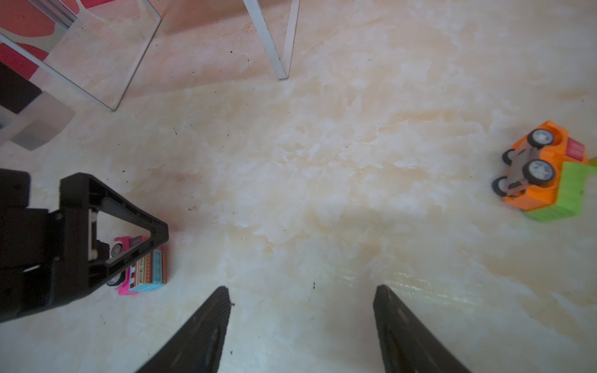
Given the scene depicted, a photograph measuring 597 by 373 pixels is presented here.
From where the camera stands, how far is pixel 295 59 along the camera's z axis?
255 millimetres

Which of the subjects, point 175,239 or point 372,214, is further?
point 175,239

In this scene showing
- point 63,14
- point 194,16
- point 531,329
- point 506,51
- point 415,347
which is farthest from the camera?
point 63,14

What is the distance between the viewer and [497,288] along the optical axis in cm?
12.7

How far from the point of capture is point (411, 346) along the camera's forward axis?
71 millimetres

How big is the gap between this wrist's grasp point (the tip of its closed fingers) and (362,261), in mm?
74

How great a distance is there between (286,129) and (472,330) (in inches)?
7.85

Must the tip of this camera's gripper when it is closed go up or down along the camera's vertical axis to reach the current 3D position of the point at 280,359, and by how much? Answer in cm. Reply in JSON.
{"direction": "down", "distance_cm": 6.5}

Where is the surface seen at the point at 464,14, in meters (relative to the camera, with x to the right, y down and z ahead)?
(0.166, -0.155, 0.210)

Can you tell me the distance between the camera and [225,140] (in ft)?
0.78

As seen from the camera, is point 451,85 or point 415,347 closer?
point 415,347

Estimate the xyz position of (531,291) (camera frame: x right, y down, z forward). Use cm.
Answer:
(13.7, 6.1, 12.3)

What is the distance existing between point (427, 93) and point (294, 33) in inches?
7.21

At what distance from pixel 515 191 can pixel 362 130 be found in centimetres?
11.1

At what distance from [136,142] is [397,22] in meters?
0.35

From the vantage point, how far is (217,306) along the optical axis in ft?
0.28

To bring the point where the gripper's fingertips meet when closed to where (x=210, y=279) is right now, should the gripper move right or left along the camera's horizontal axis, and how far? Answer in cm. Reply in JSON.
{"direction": "left", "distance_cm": 7.8}

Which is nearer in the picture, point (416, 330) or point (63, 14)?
point (416, 330)

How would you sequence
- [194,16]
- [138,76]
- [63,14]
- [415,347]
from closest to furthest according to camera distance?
[415,347] → [138,76] → [194,16] → [63,14]

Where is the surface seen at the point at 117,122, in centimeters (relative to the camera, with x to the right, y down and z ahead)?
(-27.5, -8.1, 31.3)

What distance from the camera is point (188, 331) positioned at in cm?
7.1

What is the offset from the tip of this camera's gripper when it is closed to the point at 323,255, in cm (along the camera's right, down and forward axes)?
(1.8, 0.4, 6.7)

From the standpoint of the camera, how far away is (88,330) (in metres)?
0.20

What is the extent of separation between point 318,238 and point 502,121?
16.7 centimetres

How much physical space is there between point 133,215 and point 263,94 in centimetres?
17.1

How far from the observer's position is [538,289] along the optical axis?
0.12m

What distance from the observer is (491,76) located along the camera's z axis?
0.583 ft
